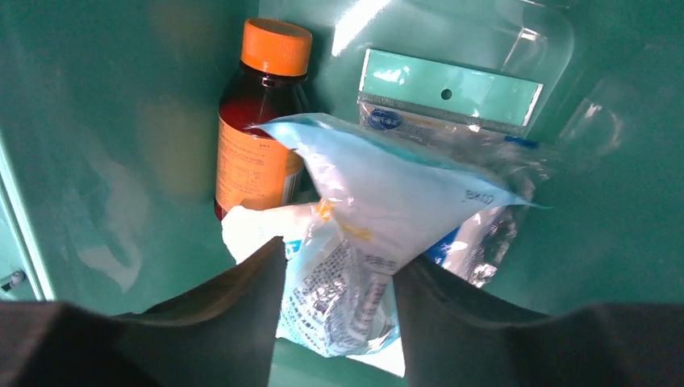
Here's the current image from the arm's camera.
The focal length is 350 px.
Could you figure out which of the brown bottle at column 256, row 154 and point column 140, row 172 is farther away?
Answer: the brown bottle at column 256, row 154
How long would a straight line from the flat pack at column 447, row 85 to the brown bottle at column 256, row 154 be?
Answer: 9.1 centimeters
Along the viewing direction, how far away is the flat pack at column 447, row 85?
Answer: 15.8 centimeters
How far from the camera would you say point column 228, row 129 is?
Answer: 15.3 centimeters
